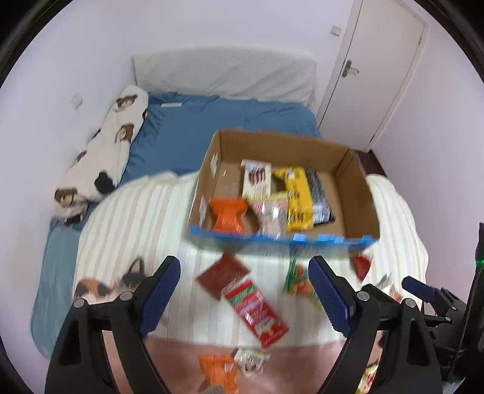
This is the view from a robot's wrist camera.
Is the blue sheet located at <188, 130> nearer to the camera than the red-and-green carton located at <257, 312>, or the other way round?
red-and-green carton
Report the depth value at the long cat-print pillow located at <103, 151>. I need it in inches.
28.9
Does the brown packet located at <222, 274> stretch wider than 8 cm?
No.
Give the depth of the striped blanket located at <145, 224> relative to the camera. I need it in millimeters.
348
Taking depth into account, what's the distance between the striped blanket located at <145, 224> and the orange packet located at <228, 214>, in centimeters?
18.0
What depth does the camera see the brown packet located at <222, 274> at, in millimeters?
320
